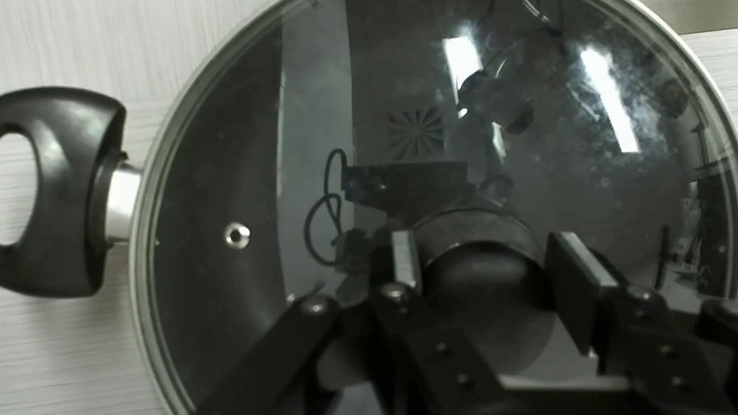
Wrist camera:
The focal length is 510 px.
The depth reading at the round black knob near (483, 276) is 15.3 centimeters.
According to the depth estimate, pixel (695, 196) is 20.0 centimeters from the camera.
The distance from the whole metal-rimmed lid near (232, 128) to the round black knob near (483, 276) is 11.0 centimeters.
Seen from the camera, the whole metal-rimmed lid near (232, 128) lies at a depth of 19.8 centimeters.
